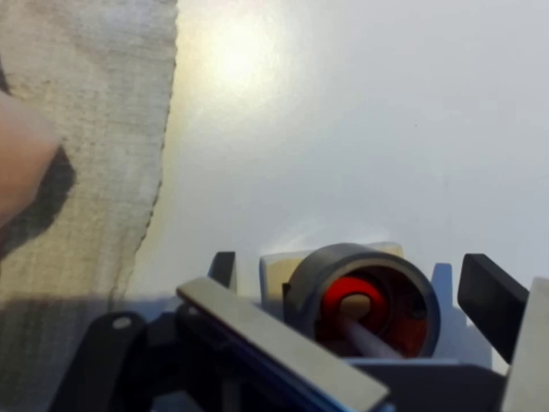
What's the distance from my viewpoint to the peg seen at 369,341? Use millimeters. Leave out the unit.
138
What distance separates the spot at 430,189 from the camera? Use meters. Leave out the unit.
0.174
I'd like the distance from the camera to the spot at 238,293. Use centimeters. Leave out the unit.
16.3
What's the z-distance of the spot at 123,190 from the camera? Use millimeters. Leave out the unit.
152
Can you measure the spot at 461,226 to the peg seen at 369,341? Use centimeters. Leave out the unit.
7.1
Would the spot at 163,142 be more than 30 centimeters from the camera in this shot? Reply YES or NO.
NO.
